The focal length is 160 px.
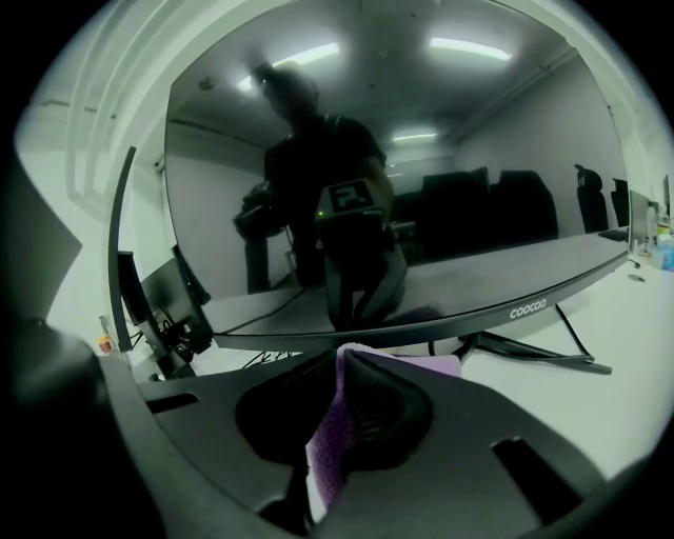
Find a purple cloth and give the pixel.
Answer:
(330, 443)

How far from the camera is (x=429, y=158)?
98 mm
